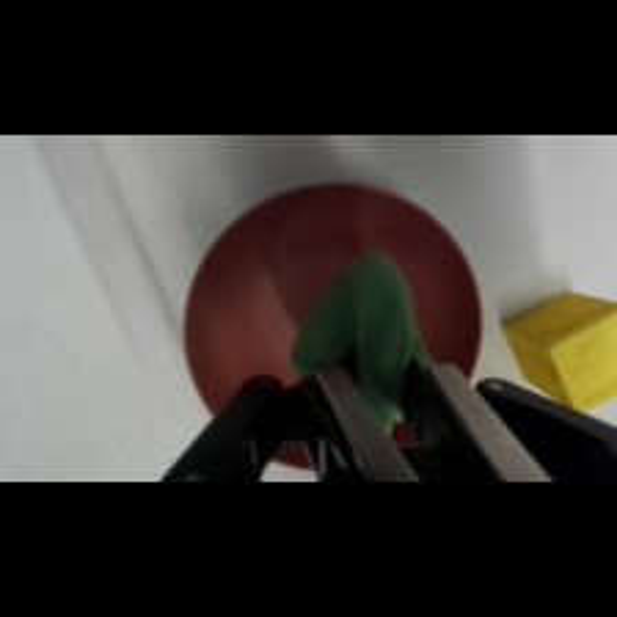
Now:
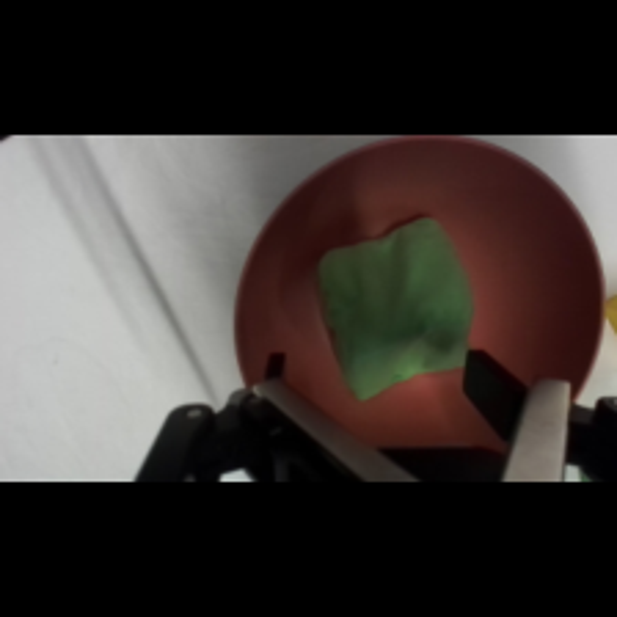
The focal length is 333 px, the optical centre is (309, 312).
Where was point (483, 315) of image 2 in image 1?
hidden
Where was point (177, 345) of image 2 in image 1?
[137, 335]
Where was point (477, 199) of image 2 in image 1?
[397, 233]
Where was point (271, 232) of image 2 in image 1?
[219, 249]
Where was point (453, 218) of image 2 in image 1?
[380, 245]
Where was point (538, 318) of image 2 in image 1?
[439, 333]
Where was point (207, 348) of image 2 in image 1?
[165, 339]
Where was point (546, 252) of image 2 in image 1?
[445, 281]
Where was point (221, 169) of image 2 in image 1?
[186, 183]
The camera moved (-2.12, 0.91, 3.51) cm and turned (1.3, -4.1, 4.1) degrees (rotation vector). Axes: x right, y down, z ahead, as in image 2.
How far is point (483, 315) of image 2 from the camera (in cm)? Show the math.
In image 1: hidden, so can't triangulate
Depth by eye ≈ 20.7 cm
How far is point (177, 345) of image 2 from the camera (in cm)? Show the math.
In image 1: (137, 335)
Lens distortion: small
With the camera's turn undone = (137, 335) rotated by (-1.3, 4.1, -4.1) degrees = (168, 353)
Disparity in x = 168 - 177 = -9 px, too small to triangulate
Depth by eye ≈ 22.6 cm
